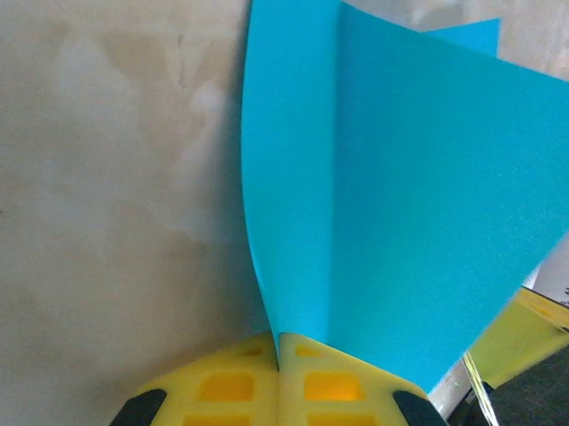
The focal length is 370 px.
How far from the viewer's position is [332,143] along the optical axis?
93 millimetres

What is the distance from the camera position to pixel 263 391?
64 millimetres

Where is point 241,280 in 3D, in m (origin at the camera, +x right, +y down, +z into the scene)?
(-0.010, 0.016, 0.087)

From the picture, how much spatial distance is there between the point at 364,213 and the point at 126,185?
0.205 feet

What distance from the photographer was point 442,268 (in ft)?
0.336

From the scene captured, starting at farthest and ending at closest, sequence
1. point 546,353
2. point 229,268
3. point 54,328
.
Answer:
1. point 546,353
2. point 229,268
3. point 54,328

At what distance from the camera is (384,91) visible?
3.53 inches

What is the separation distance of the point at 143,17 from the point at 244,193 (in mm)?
37

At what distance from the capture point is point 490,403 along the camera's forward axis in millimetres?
133

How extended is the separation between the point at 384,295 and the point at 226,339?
0.047 m

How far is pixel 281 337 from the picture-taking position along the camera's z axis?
8.6cm

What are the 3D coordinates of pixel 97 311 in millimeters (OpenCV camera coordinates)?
(-33, 17, 63)

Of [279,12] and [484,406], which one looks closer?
[279,12]

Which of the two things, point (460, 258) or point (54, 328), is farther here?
point (460, 258)

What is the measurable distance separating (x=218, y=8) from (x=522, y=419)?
16.2 centimetres

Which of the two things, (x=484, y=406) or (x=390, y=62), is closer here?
(x=390, y=62)

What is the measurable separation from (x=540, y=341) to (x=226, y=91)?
0.443ft

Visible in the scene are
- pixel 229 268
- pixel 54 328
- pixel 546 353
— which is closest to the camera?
pixel 54 328

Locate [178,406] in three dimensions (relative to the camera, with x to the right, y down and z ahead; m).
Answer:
(-0.017, 0.032, 0.059)

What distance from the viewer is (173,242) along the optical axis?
0.070m

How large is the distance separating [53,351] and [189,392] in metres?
0.024

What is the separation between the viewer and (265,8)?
6.9 centimetres

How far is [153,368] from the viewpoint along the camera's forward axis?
7.6cm
